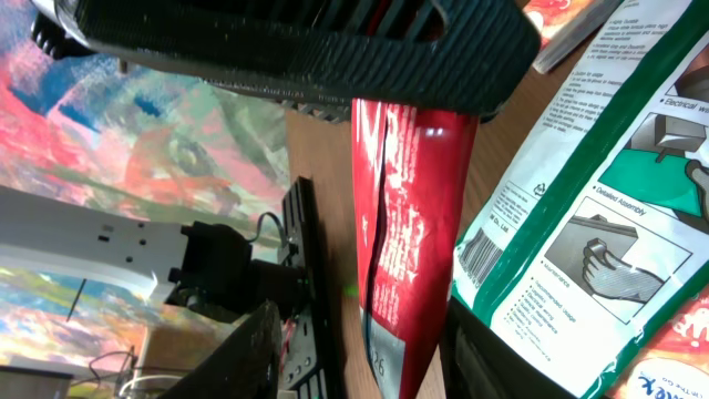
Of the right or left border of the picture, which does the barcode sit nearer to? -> Right
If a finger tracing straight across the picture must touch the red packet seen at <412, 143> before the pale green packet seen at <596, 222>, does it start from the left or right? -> Left
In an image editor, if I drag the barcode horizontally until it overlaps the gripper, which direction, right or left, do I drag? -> Left
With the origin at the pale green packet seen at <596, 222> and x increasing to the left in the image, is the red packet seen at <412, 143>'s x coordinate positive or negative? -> Positive
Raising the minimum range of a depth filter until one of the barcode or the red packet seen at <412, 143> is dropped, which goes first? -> The red packet
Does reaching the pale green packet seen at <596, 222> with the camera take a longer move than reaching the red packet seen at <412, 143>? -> Yes
